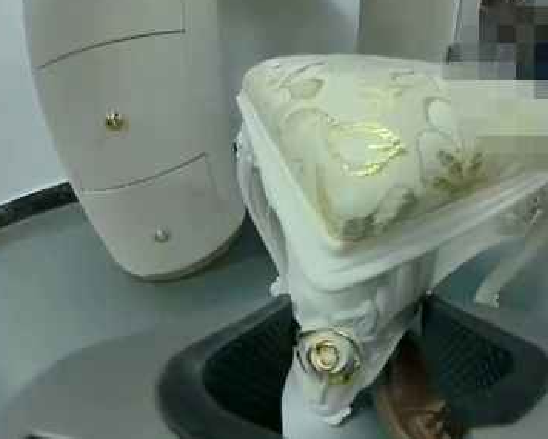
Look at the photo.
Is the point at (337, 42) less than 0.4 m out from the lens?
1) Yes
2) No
2) No
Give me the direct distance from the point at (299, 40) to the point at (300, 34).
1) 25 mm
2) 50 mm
1) 25 mm
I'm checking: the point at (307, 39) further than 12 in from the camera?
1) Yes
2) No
1) Yes
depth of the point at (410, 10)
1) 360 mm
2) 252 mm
1) 360 mm
